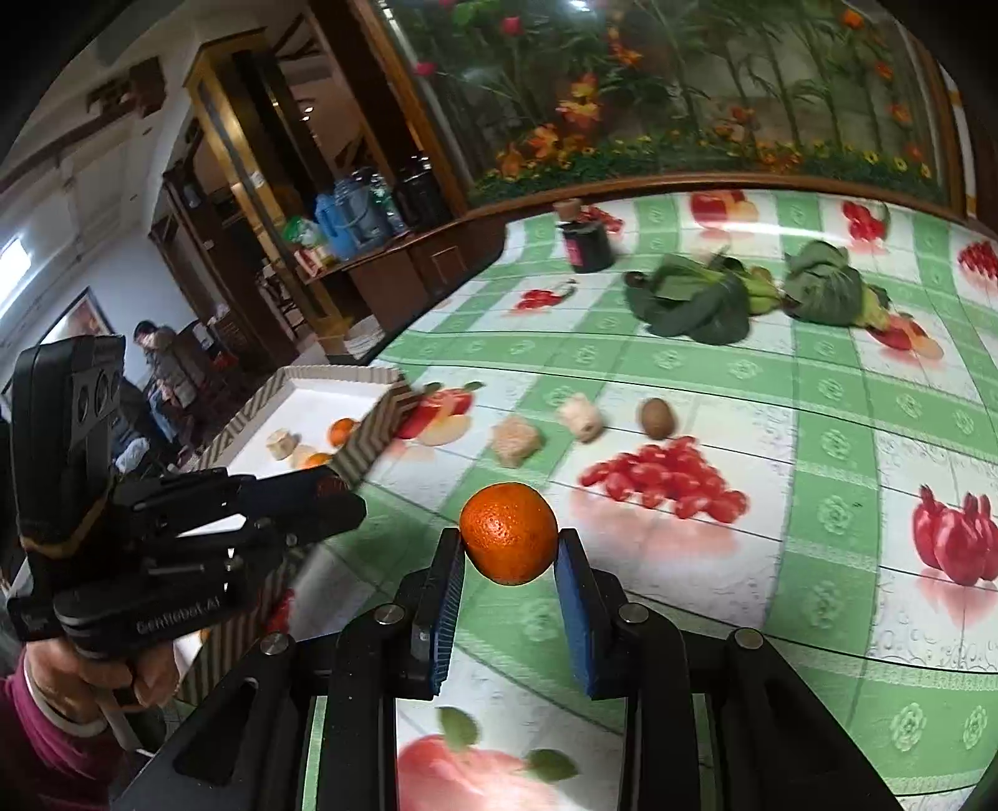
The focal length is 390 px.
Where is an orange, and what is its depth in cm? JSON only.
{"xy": [507, 524], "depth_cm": 11.0}
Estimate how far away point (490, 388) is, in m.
0.318
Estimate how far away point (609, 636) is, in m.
0.072
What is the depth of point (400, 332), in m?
0.480
